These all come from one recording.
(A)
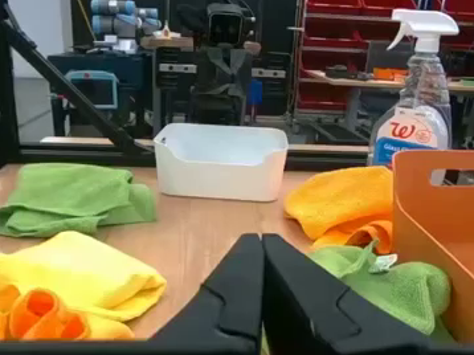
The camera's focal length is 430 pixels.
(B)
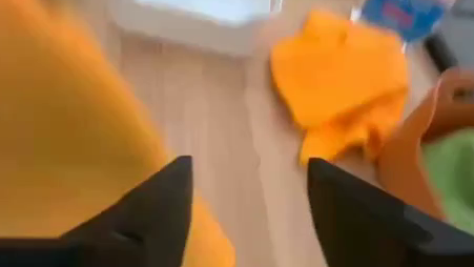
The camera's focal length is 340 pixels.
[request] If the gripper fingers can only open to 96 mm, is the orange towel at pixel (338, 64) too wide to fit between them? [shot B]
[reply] yes
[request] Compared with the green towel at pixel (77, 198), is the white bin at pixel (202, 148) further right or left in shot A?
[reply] right
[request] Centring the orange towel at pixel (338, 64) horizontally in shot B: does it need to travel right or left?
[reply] left
